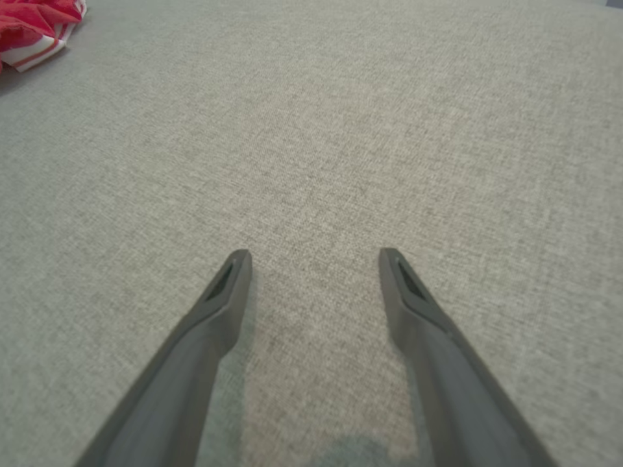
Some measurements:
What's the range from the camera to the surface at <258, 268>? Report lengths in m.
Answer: About 0.110 m.
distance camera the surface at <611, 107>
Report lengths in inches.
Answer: Somewhere near 5.1 in.
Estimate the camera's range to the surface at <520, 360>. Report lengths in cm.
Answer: About 8.4 cm from the camera.
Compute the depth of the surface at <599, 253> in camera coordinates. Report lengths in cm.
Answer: About 9.6 cm.
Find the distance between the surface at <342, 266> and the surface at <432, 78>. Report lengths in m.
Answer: About 0.109 m apart.
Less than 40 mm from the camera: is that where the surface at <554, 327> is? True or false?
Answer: false
